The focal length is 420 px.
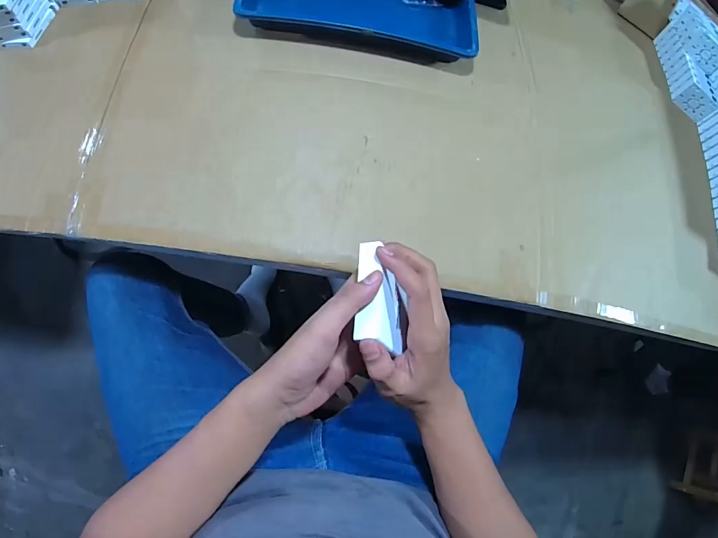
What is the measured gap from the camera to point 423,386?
0.357 meters

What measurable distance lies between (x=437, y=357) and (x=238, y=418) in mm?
177

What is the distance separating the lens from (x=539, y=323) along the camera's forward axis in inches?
47.60

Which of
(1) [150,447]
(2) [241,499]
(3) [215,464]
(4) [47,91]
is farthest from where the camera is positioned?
(4) [47,91]

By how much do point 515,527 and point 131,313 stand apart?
54.8 cm

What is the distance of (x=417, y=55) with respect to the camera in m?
0.554

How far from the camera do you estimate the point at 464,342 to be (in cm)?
54.9

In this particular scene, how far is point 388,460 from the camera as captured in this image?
0.443 meters

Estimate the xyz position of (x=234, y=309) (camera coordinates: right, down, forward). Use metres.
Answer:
(-0.291, 0.094, 0.951)

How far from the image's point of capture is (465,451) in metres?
0.386

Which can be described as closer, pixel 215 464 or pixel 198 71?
pixel 215 464

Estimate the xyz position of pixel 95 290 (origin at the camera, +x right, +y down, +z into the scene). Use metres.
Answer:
(-0.390, 0.026, 0.538)

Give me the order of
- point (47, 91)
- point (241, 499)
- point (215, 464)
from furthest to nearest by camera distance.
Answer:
point (47, 91) → point (241, 499) → point (215, 464)

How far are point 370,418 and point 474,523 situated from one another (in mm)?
195

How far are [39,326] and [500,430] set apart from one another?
4.137 feet

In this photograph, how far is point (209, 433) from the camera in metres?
0.316

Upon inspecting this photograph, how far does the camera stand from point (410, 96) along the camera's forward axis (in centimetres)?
54.8

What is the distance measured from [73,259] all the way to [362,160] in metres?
0.980

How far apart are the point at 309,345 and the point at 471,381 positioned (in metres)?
0.288

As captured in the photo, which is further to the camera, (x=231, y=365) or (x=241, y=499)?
(x=231, y=365)

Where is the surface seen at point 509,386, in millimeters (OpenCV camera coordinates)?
(222, 160, 559)

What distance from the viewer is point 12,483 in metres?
0.916
